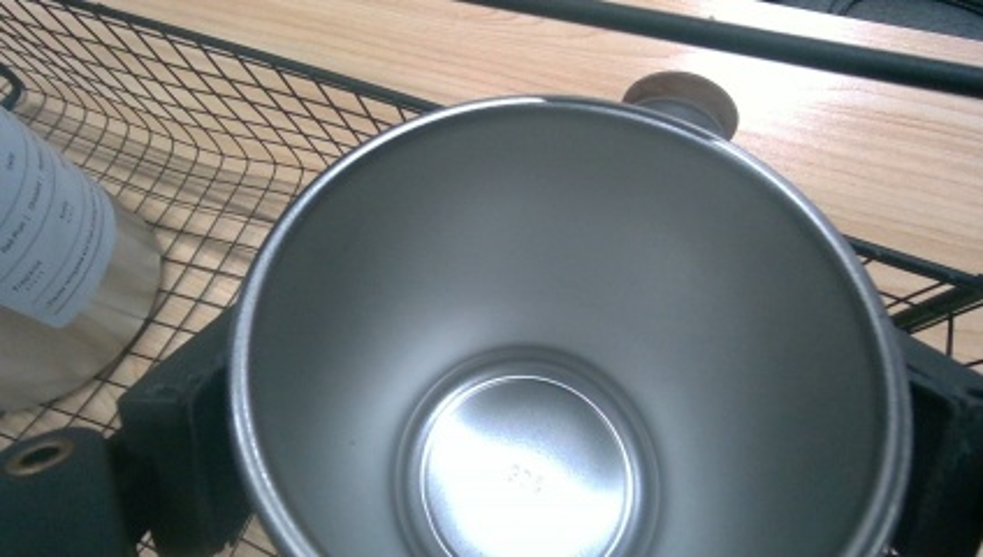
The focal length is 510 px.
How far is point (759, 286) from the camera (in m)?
0.080
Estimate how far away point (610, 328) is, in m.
0.102
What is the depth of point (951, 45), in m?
0.230
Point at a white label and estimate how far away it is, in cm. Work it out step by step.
Location: (56, 207)
Endpoints: (57, 154), (57, 326)
Apparent size = 326 - 154 = 172 px
Real size: about 5.5 cm
Distance from the camera = focal length * real size / apparent size = 510 * 5.5 / 172 = 16.3 cm
